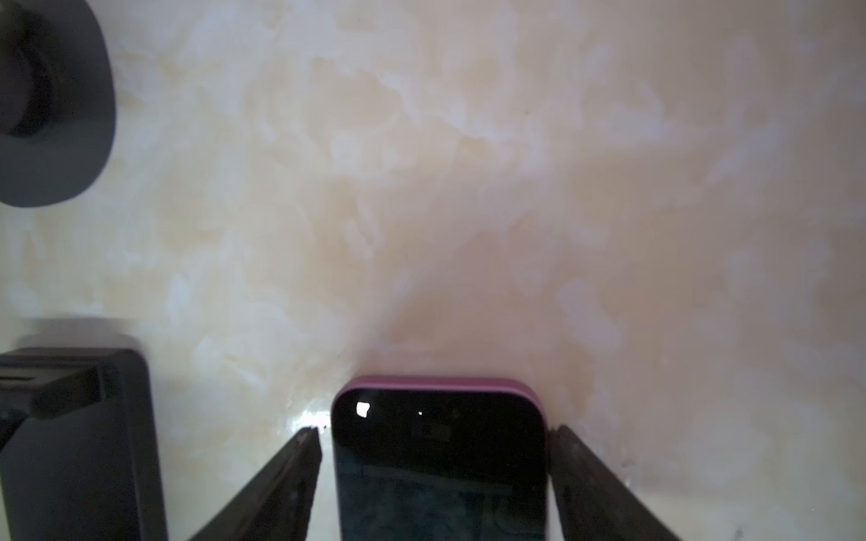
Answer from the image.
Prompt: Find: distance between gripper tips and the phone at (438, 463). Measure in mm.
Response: 10 millimeters.

